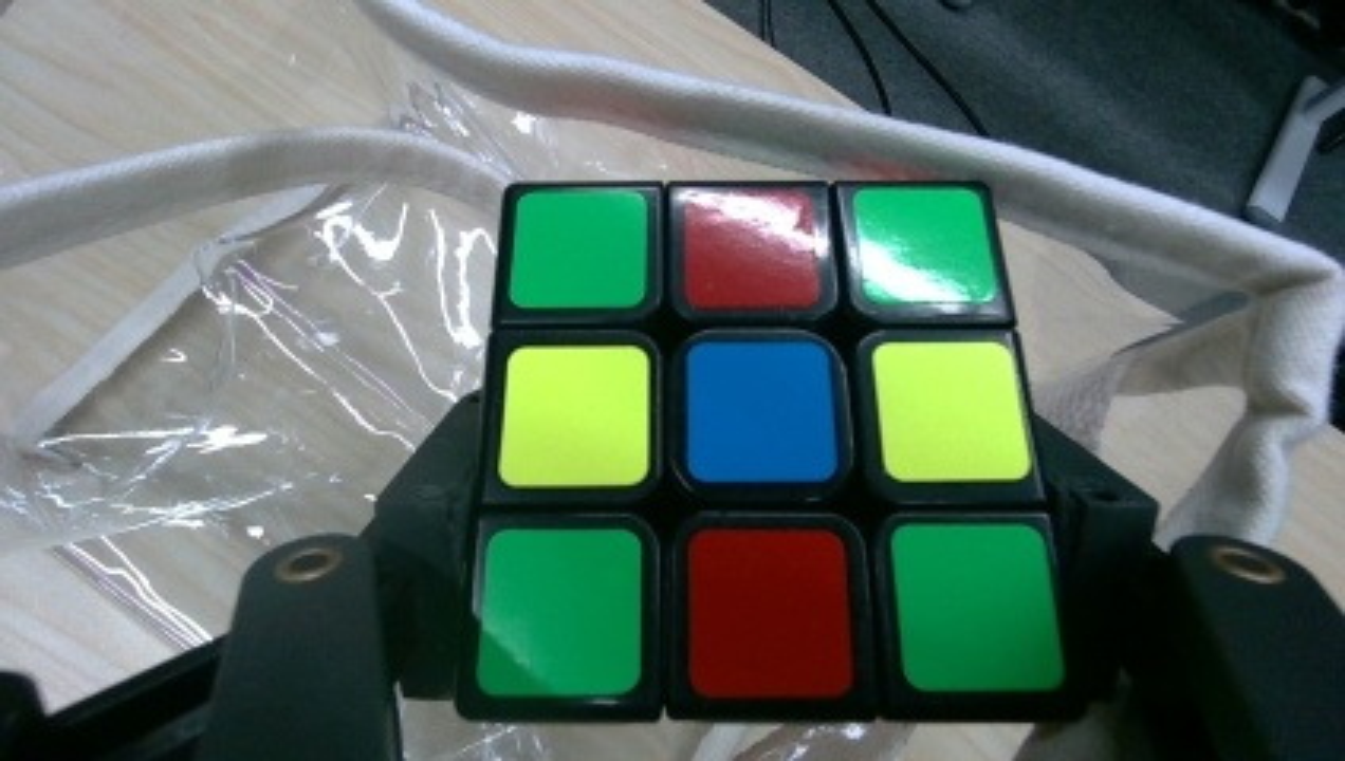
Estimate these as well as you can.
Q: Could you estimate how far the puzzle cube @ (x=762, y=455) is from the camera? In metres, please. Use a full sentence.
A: The puzzle cube @ (x=762, y=455) lies at roughly 0.067 metres from the camera.
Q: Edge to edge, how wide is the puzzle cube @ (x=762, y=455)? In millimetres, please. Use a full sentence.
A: To grasp the puzzle cube @ (x=762, y=455), the gripper must open about 55 millimetres.
